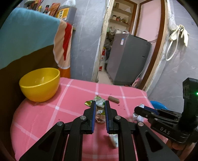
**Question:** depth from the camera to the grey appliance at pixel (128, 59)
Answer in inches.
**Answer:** 39.7 in

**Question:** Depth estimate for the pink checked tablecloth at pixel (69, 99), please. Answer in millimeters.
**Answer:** 207 mm

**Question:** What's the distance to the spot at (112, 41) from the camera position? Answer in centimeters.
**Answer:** 129.6 cm

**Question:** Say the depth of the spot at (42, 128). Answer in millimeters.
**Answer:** 106 mm

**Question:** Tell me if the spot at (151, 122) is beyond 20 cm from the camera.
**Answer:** no

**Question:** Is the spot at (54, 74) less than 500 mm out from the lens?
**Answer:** yes

